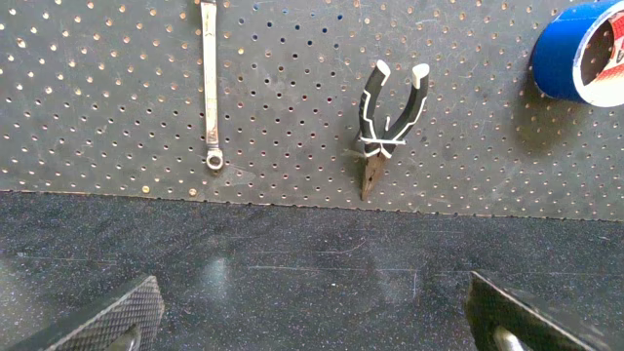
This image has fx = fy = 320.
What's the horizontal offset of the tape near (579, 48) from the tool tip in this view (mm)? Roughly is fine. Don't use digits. right: two hundred twenty-nine millimetres
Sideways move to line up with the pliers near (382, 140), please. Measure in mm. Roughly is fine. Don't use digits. right: sixty-three millimetres
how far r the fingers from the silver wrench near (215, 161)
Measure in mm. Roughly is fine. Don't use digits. two hundred eighty-three millimetres
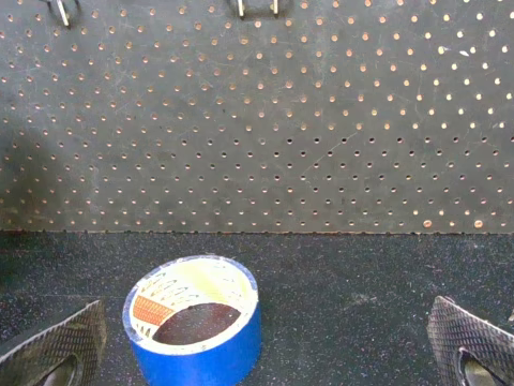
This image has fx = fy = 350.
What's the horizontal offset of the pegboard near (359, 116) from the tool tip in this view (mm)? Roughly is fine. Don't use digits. right: seventy-seven millimetres
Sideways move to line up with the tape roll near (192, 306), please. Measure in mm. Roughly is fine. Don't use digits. left: sixty-seven millimetres
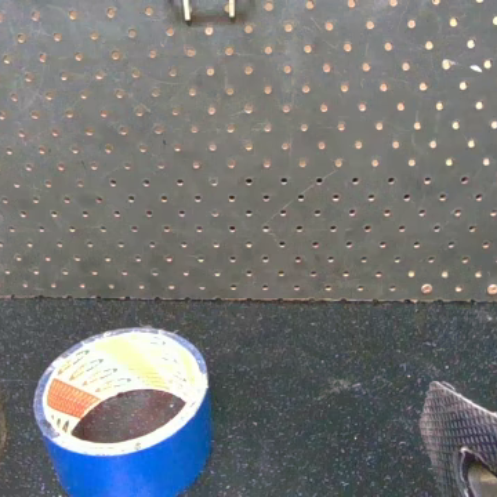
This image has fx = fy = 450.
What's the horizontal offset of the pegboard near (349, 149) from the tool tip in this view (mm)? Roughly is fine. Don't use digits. right: ninety millimetres
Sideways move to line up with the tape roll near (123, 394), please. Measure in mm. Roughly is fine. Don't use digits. left: sixty-three millimetres
